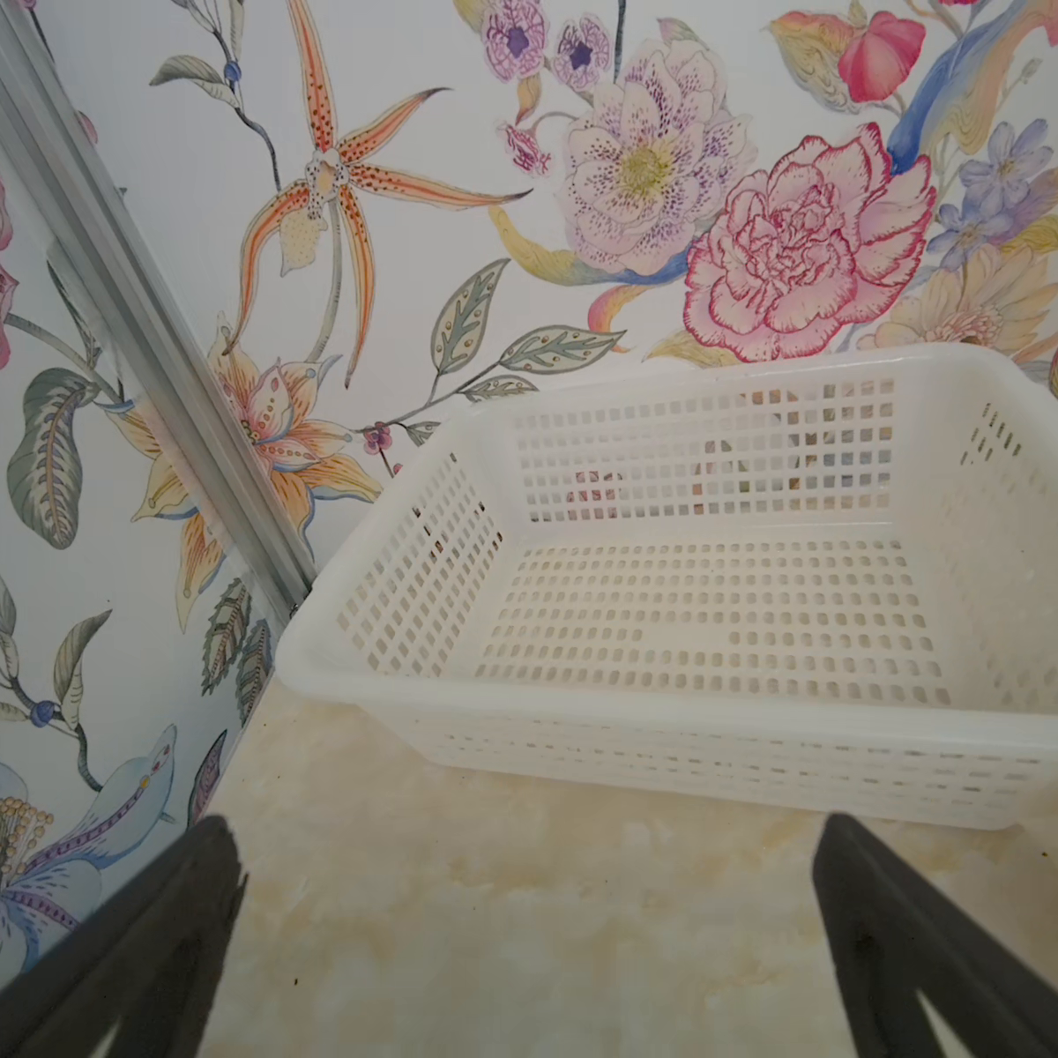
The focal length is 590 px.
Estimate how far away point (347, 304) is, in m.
0.420
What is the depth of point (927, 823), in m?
0.246
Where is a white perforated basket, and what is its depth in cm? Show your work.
Position in the image: (827, 582)
Opposite edges: (761, 801), (814, 359)
Size in pixels = √((814 - 761)² + (801 - 359)²) = 445 px
Physical size ≈ 24.8 cm
Depth = focal length · physical size / size in pixels = 590 · 24.8 / 445 = 32.9 cm
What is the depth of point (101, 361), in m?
0.395
